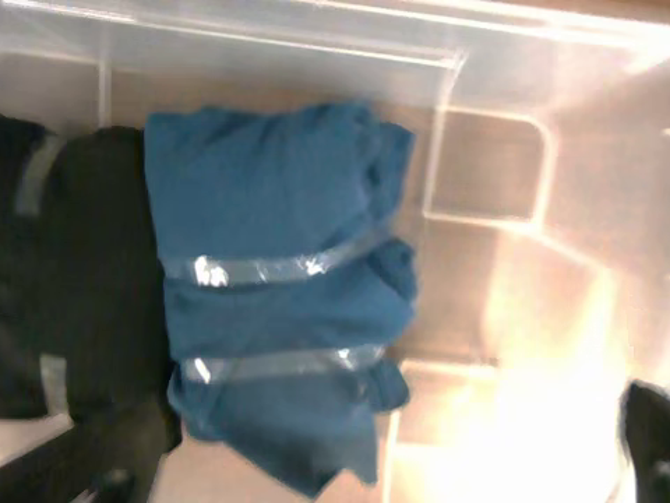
The depth of the spot at <122, 382> is 263 mm.
The additional distance from the camera to the spot at <499, 382>, beyond the spot at <377, 309>, is 71 mm.
The z-distance from the camera to the spot at <405, 316> is 249 mm.
